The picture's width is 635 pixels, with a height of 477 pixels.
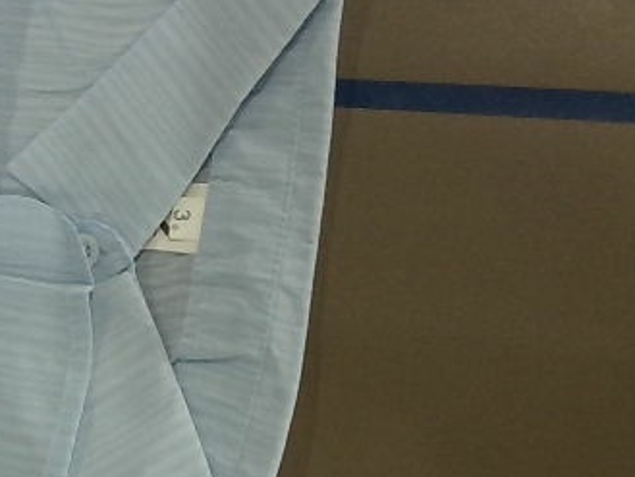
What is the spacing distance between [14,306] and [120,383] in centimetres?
4.9

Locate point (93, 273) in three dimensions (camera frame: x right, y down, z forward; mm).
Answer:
(-78, 12, 306)

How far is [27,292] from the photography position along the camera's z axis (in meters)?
0.308

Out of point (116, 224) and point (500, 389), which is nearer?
point (500, 389)

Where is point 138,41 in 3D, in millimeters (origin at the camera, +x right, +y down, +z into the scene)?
(-64, -71, 318)

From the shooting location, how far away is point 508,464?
0.917 feet

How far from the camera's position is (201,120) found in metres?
0.309

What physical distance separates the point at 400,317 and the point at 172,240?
0.268 feet

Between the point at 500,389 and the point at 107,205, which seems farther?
the point at 107,205

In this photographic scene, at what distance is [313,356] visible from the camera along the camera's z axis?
0.293m

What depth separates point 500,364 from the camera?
0.285 metres

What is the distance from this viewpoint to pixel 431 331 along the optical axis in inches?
11.41

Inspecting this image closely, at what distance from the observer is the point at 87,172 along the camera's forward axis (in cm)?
31.4

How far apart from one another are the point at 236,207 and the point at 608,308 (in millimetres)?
122

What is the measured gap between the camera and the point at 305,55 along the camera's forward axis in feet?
1.009

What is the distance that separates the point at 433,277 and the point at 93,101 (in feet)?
0.446

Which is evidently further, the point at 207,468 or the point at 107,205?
the point at 107,205

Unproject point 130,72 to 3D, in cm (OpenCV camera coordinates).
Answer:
(-6.7, -6.0, 31.8)

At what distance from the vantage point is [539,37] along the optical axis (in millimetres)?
303

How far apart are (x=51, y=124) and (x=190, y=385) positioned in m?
0.109

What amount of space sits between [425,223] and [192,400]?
0.097m
